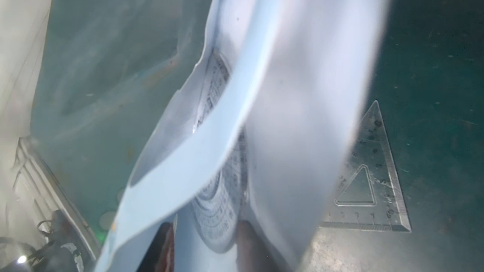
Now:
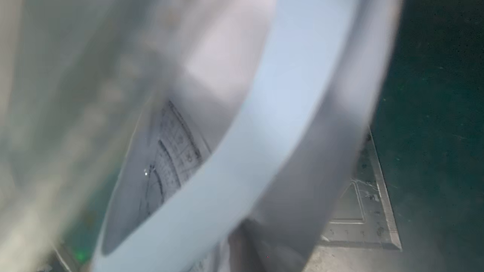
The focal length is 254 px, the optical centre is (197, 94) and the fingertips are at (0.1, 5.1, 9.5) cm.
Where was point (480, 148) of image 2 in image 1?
out of view
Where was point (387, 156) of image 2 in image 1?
[397, 141]
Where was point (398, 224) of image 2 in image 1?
[407, 207]
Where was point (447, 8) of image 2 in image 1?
out of view
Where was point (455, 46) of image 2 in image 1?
[465, 35]
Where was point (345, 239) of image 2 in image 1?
[356, 221]
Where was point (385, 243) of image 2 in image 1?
[394, 224]
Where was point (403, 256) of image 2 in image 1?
[412, 237]
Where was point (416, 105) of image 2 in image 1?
[426, 92]
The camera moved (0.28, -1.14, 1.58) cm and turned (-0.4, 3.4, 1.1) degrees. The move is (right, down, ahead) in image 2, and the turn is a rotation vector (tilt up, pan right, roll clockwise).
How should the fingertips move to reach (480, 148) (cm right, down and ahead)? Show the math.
Match in image 1: out of view, so can't triangulate
Estimated depth ≈ 14.4 cm
Right of the camera ≈ 16.1 cm
Down from the camera ≈ 2.8 cm
From the fingertips = (right, down, depth) − fingertips = (16.1, 2.8, 14.4) − (0.1, 5.1, 9.5) = (16.0, -2.3, 4.9) cm
Between the fingers? no
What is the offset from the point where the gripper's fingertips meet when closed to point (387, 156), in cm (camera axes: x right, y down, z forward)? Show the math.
Match in image 1: (397, 141)
Lens distortion: small
With the camera's turn undone = (397, 141) rotated by (0.4, -3.4, -1.1) degrees = (374, 134)
Parallax in y = 134 − 156 = -22 px
Pixels from centre = 134 − 94 = 40 px
Depth = (focal length × move down − pixels from centre × move ahead) ÷ parallax = (254 × (-1.14) − 40 × 1.58) ÷ (-22) = (-289.56 − 63.2) ÷ (-22) = -352.76 ÷ (-22) = 16.0 cm
Right of the camera ≈ 11.9 cm
Down from the camera ≈ 3.6 cm
From the fingertips = (right, down, depth) − fingertips = (11.9, 3.6, 16.0) − (0.1, 5.1, 9.5) = (11.8, -1.5, 6.5) cm
Between the fingers? no
